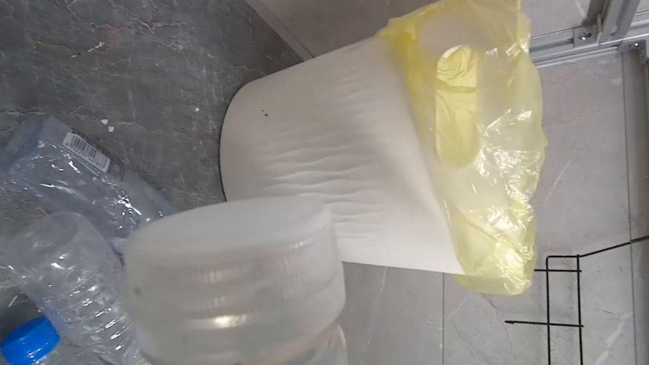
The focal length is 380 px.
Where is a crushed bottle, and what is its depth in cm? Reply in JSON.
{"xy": [71, 174], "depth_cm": 24.6}
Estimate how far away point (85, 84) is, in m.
0.305
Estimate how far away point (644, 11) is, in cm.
52.1
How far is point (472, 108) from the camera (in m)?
0.261
